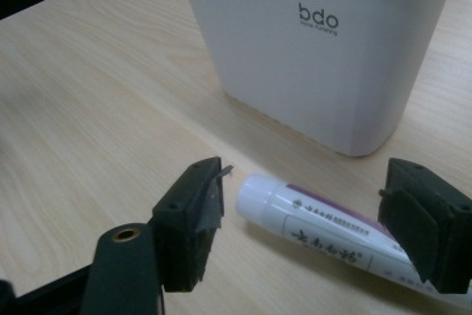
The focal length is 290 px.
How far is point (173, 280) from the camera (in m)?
0.069
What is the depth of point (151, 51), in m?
0.297
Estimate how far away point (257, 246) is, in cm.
16.6
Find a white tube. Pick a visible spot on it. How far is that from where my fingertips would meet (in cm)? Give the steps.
Where the fingertips would meet: at (300, 174), depth ≈ 11.2 cm
White tube: at (314, 222), depth ≈ 14.0 cm
Ahead = object depth - fingertip depth = 14.0 - 11.2 = 2.8 cm
Right of the fingertips ≈ 0.9 cm
Down from the fingertips ≈ 2.5 cm
Straight-line distance = √(ahead² + right² + down²) = √(2.8² + 0.9² + 2.5²) = 3.9 cm
